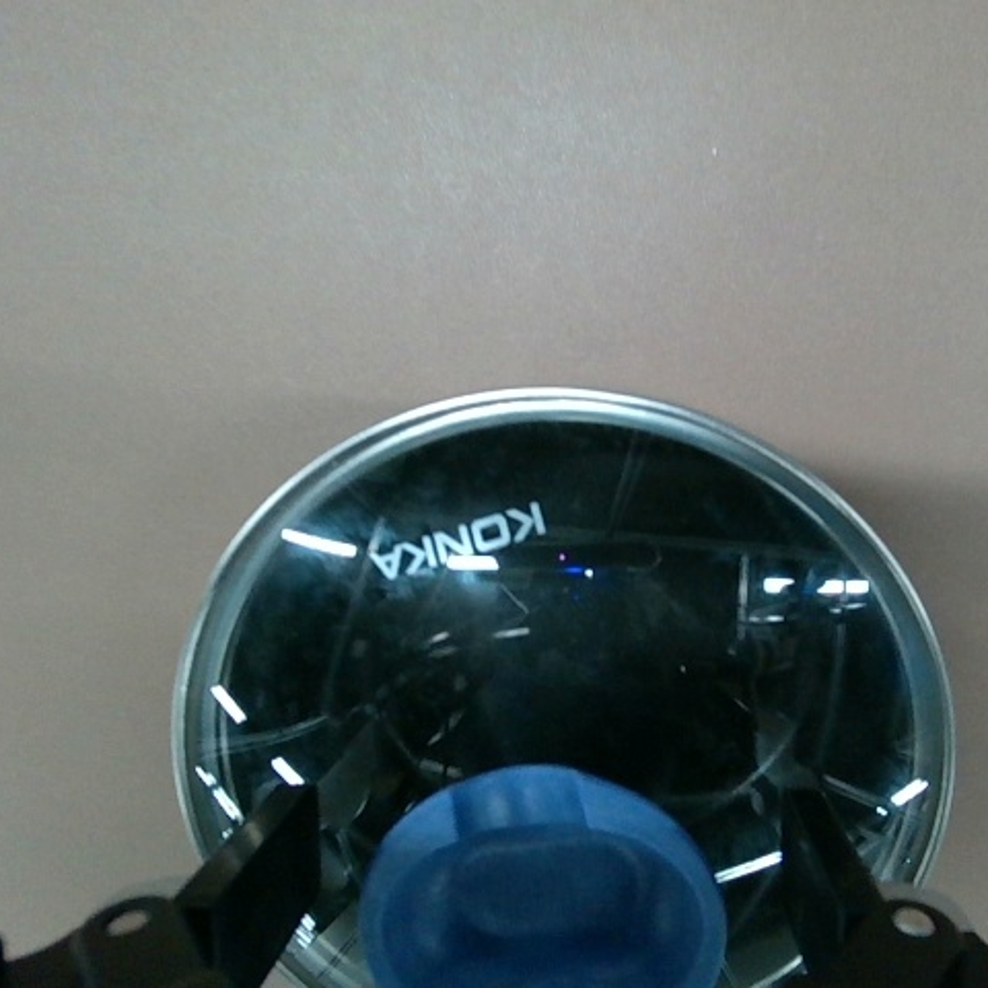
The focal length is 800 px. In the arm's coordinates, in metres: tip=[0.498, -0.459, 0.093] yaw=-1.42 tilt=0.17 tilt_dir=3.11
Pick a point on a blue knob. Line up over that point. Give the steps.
Blue knob: pixel (544, 881)
Going straight down, the gripper lands at: (553, 804)
Offset right in the picture ≈ 0.002 m
Offset up in the picture ≈ 0.004 m
Picture right, in the arm's axes = (cos(yaw), sin(yaw)) = (cos(-1.42), sin(-1.42)) = (0.150, -0.989)
Picture up, in the arm's axes = (-sin(yaw), cos(yaw)) = (0.989, 0.150)
Move = offset right × picture right + offset up × picture up = 0.002 × (0.150, -0.989) + 0.004 × (0.989, 0.150) = (0.004, -0.001) m
Goal = tip + move = (0.498, -0.459) + (0.004, -0.001) = (0.502, -0.460) m
Distance to move = √(0.004² + (-0.001)²) = 0.004 m
Lined up before moving (within 0.02 m)? 0.004 < 0.02, so yes
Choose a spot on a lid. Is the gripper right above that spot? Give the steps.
Lid: pixel (567, 680)
Going straight down, the gripper lands at: (553, 804)
Offset right in the picture ≈ 0.002 m
Offset up in the picture ≈ 0.018 m
Picture right, in the arm's axes = (cos(yaw), sin(yaw)) = (cos(-1.42), sin(-1.42)) = (0.150, -0.989)
Picture up, in the arm's axes = (-sin(yaw), cos(yaw)) = (0.989, 0.150)
Move = offset right × picture right + offset up × picture up = 0.002 × (0.150, -0.989) + 0.018 × (0.989, 0.150) = (0.018, 0.001) m
Goal = tip + move = (0.498, -0.459) + (0.018, 0.001) = (0.516, -0.458) m
Distance to move = √(0.018² + 0.001²) = 0.018 m
Lined up (within 0.02 m)? 0.018 < 0.02, so yes
